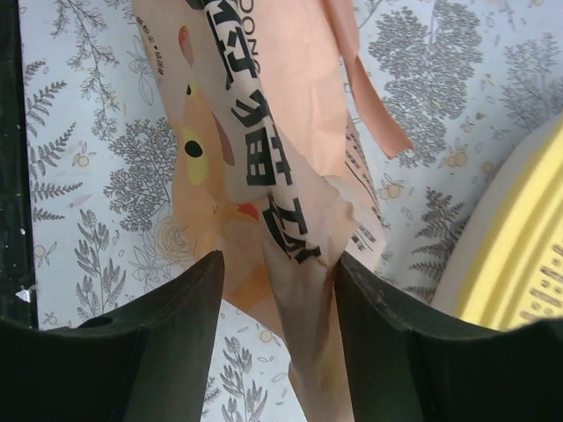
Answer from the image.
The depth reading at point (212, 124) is 13.3 cm.
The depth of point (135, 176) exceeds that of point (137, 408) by 18.4 cm.
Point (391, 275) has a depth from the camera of 27.3 cm.
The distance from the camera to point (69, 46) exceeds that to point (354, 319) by 13.4 cm.
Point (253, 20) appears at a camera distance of 13.9 cm.
